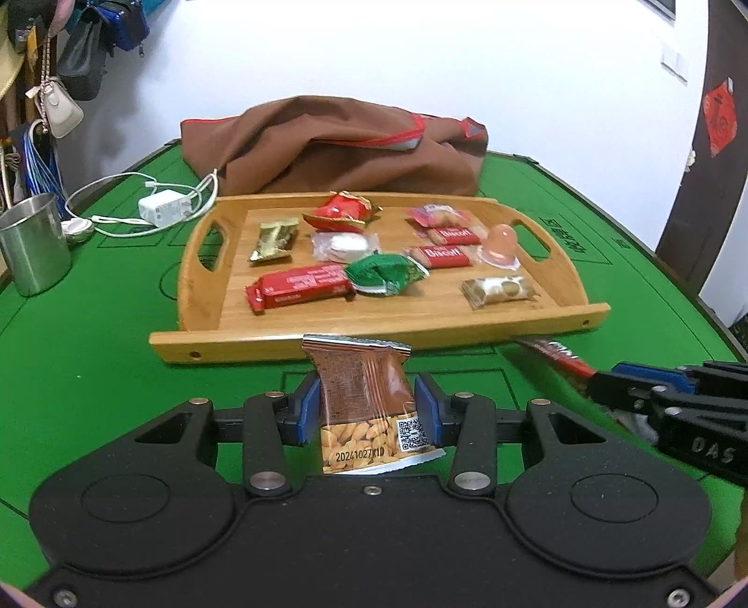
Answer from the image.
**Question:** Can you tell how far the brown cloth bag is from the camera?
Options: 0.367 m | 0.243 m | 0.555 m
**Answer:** 0.367 m

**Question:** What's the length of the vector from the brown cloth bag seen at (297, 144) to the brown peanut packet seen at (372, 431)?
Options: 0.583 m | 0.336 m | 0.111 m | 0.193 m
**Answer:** 0.336 m

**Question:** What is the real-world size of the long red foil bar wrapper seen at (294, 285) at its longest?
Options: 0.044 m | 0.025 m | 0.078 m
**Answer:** 0.078 m

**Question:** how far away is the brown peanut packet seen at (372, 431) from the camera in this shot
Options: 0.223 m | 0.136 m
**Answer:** 0.136 m

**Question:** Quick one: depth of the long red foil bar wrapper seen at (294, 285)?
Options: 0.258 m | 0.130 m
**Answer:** 0.258 m

